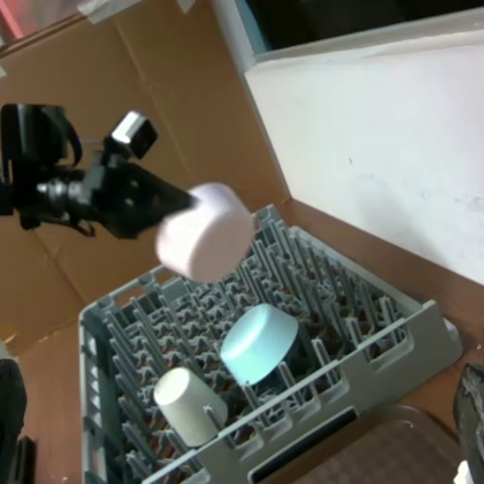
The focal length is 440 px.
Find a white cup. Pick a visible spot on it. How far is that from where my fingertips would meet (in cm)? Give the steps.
Where the fingertips would meet: pixel (233, 400), depth ≈ 9.5 cm
White cup: pixel (186, 395), depth ≈ 54.5 cm
Forward = object depth − fingertip depth = 54.5 − 9.5 = 45.0 cm
Right of the fingertips ≈ -6.0 cm
Down from the fingertips ≈ 16.0 cm
Total distance = √(forward² + right² + down²) = √(45.0² + (-6.0)² + 16.0²) = 48.1 cm
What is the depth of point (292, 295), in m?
0.781
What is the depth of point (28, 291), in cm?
102.6
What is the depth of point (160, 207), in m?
0.452
